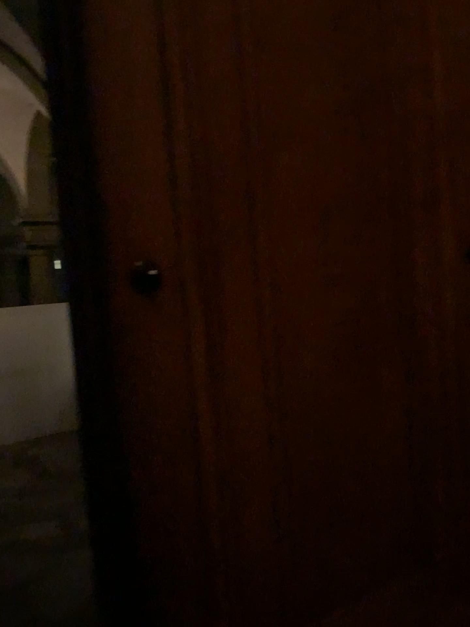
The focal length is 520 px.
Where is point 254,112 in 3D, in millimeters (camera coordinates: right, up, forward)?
(44, 416, 1117)

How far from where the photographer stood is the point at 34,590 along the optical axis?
3.86 metres

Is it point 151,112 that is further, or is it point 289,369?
point 289,369

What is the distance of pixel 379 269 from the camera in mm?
1348

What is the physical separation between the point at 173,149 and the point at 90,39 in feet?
0.76

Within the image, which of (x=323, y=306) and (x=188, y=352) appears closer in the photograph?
(x=188, y=352)

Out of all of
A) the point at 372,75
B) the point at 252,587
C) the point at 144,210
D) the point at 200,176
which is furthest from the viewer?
the point at 372,75

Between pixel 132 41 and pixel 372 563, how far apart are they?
1.32m

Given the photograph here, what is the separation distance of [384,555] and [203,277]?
906 millimetres

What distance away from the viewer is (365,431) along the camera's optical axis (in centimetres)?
131

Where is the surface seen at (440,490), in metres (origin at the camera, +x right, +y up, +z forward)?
(0.58, -0.51, 1.46)

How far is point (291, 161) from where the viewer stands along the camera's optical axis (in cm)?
118

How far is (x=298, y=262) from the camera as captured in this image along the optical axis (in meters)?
1.19

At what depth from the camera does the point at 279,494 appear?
1144mm

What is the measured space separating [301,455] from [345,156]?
72cm

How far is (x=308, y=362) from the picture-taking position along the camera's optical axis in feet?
4.00

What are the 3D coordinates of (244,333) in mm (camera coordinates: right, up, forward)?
(23, -55, 1081)

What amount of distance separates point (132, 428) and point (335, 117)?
0.86 meters

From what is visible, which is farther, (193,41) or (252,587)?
(252,587)

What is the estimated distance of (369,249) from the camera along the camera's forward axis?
132 centimetres

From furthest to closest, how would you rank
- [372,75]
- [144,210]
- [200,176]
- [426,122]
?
[426,122] → [372,75] → [200,176] → [144,210]

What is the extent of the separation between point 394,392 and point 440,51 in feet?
3.11

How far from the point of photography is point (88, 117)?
916mm
